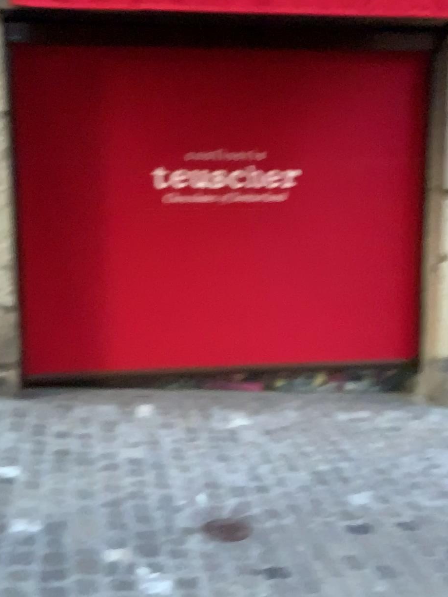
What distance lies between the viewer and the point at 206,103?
14.3 ft

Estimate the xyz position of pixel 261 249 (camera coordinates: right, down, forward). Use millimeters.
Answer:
(219, -284, 4571)

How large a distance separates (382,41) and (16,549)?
11.0ft

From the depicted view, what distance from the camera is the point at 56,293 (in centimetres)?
434

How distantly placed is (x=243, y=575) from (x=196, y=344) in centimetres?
204

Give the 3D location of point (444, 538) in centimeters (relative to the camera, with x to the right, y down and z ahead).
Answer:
(84, 92, 307)

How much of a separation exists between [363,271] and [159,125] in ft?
4.89

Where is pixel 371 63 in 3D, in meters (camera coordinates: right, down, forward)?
(0.85, -1.35, 4.52)

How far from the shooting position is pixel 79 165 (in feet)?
14.0

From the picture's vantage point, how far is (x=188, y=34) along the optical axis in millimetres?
4087

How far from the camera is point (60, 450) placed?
3.55m

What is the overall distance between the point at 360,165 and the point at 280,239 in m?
0.64

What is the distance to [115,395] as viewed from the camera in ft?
14.4

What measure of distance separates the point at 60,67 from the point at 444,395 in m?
2.91

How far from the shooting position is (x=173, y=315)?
451cm

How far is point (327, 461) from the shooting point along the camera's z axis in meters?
3.75

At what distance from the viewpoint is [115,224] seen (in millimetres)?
4358

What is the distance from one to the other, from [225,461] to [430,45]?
2.64 meters
